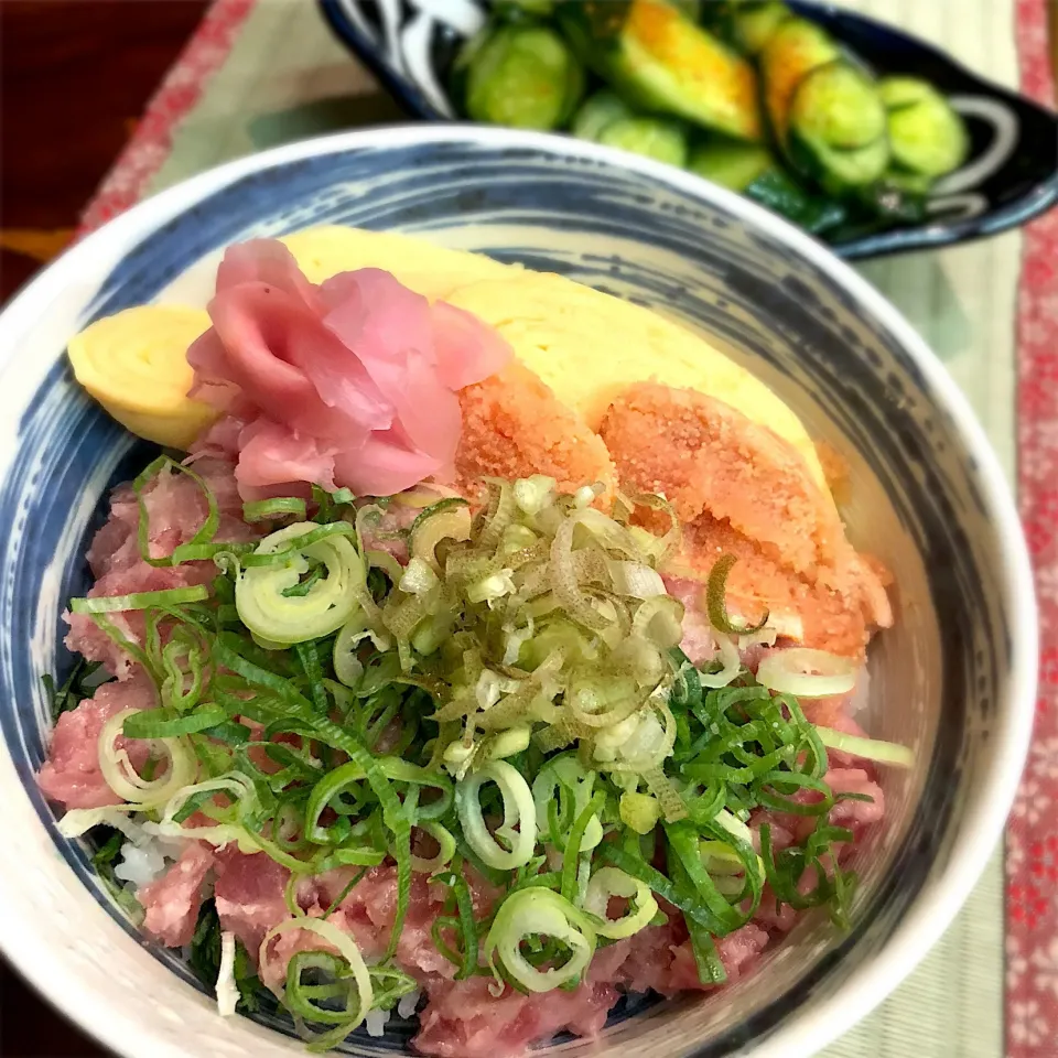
(1) Give me the longest visible dimension of the sliced green onion at pixel (139, 600).
1) 0.020 meters 2) 0.033 meters
Solution: 1
(2) How long is the pink pickled ginger please?
1) 0.046 meters 2) 0.093 meters
Solution: 1
(3) What width must the gripper clear to close on the pickled vegetable at pixel (524, 78) (meters)?
Solution: 0.027 meters.
